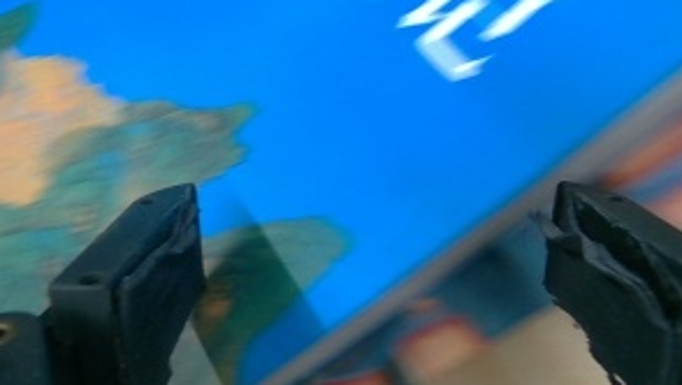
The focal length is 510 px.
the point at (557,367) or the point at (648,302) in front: the point at (648,302)
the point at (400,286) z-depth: 9.6 cm
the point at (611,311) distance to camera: 7.8 cm
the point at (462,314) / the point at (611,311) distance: 4.0 cm
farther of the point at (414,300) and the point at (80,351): the point at (414,300)
